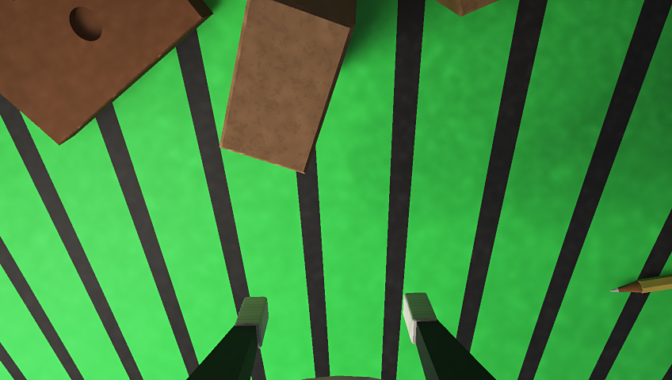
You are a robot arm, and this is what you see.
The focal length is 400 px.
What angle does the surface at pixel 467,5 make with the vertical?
roughly 90 degrees
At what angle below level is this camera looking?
roughly 59 degrees
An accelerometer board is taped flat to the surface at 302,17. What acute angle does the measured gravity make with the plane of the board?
roughly 90 degrees
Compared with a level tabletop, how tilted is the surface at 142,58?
roughly 0 degrees
